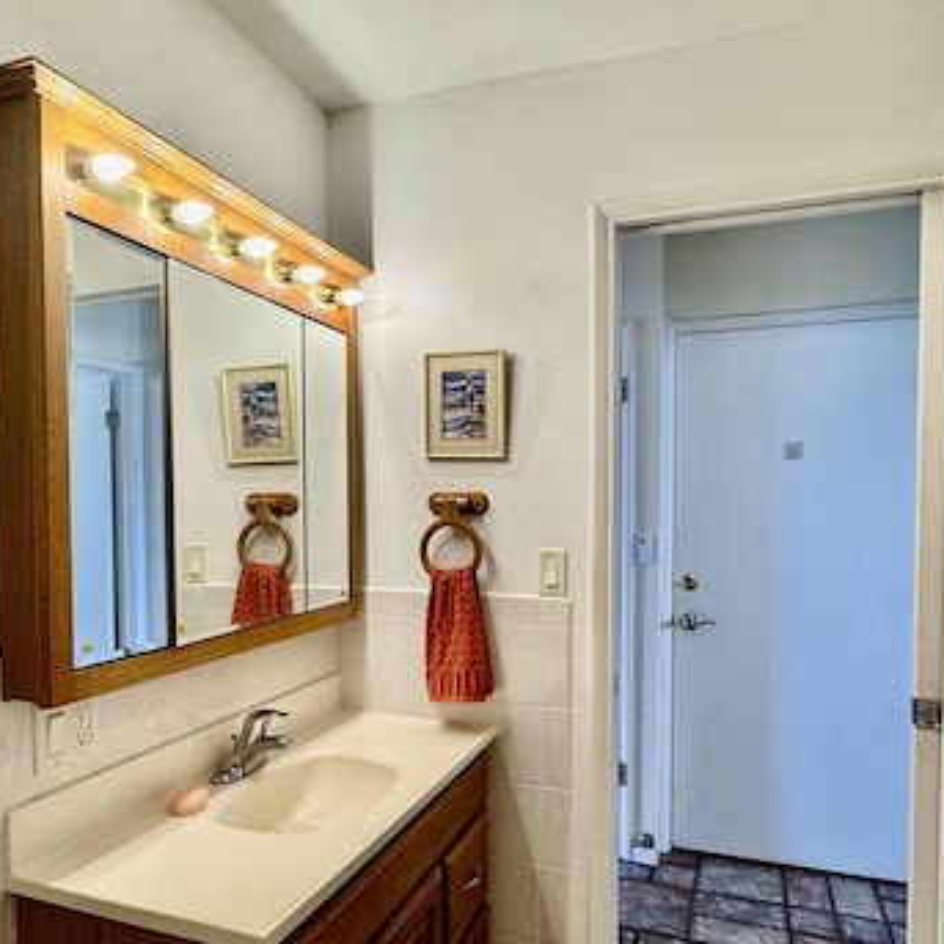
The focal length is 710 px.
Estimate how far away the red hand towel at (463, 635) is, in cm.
176.2
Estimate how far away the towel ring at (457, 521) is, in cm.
178.8
